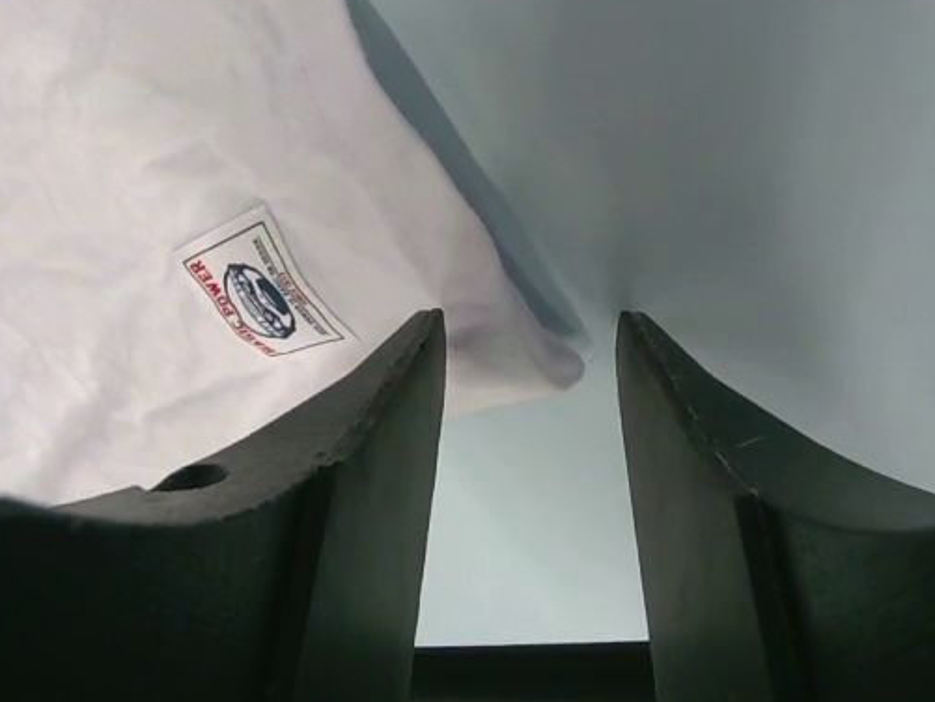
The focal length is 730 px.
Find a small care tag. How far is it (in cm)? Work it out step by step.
Pixel: (243, 267)
Opposite edges: (219, 229), (300, 349)
Size in the image = sqrt((300 - 219)^2 + (349 - 229)^2) = 145 px
Physical size ≈ 3.7 cm
Distance from the camera = focal length * physical size / size in the image = 730 * 3.7 / 145 = 18.6 cm
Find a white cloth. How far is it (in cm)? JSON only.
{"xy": [142, 66], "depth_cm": 16.0}
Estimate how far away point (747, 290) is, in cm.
13.9
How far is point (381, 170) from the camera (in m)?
0.152
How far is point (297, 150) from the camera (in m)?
0.157
